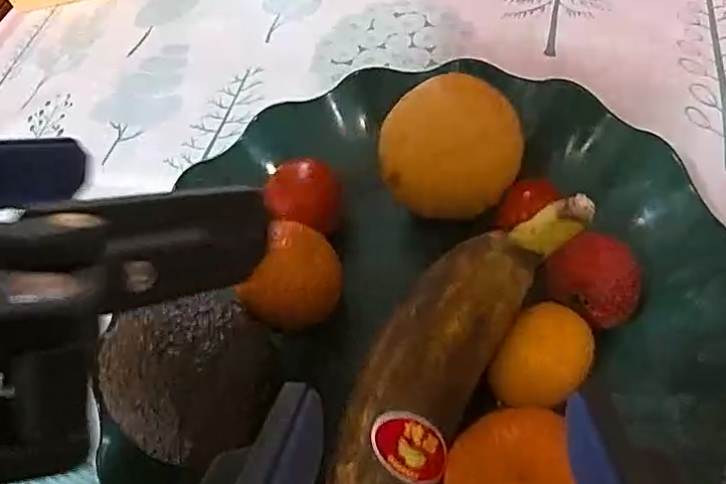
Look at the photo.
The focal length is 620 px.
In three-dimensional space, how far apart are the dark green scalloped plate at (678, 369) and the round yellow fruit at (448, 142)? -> about 0.108 m
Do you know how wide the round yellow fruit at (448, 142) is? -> about 0.050 m
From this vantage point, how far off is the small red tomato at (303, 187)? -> about 0.234 m
